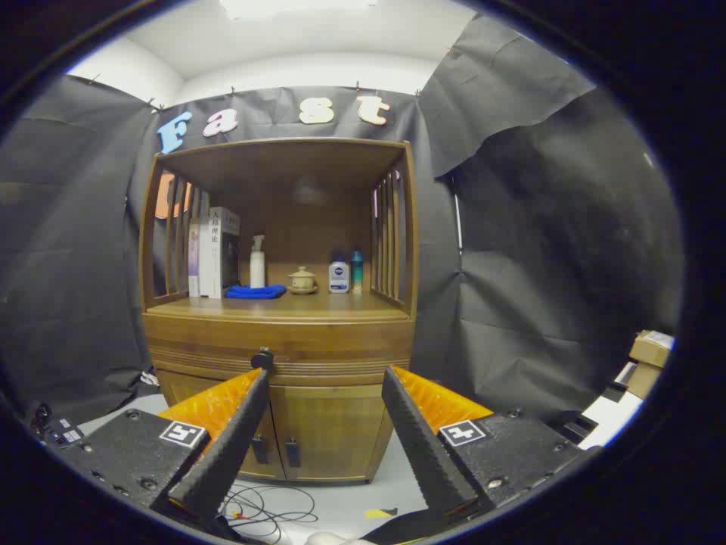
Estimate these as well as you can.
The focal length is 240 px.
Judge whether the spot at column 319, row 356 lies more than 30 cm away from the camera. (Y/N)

Y

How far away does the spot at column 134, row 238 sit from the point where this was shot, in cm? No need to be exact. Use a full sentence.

The spot at column 134, row 238 appears at a camera distance of 83 cm.

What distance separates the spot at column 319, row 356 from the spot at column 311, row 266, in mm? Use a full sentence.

The distance from the spot at column 319, row 356 to the spot at column 311, row 266 is 402 mm.

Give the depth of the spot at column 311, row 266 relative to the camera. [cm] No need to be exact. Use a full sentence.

The distance from the camera to the spot at column 311, row 266 is 75 cm.

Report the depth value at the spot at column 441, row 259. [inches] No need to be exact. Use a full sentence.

The estimated depth of the spot at column 441, row 259 from the camera is 42 in.

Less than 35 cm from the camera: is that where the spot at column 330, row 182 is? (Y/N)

N

